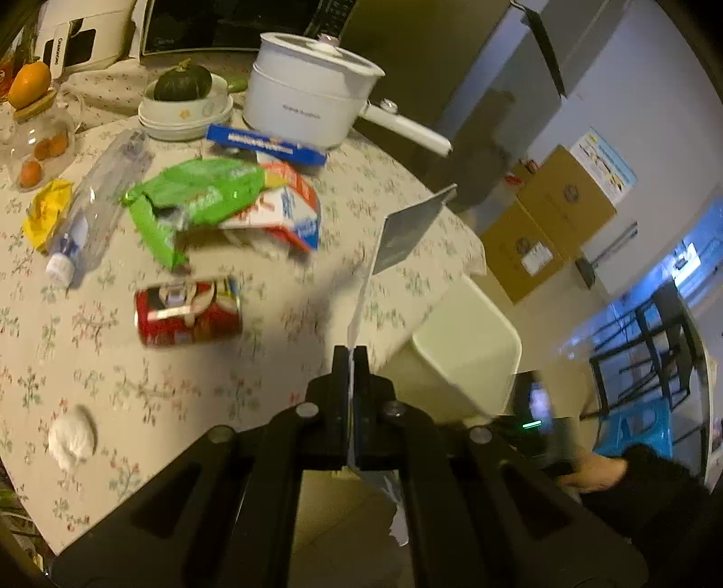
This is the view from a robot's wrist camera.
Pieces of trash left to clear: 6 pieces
Estimate the depth separation of the point at (512, 138) relative to the point at (350, 165).
approx. 13.0 inches

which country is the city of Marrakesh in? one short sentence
Marrakesh is in Morocco.

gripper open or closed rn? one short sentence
The gripper is closed.

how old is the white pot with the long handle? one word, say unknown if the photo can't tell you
Unknown

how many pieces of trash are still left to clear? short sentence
There are 6 pieces of trash left to clear.

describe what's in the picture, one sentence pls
A black gripper holds a thin, light-colored piece over a table with a flowered cloth, where a can, wrappers, a plastic bottle and a white pot are lying around, with cardboard boxes and stools in the background.

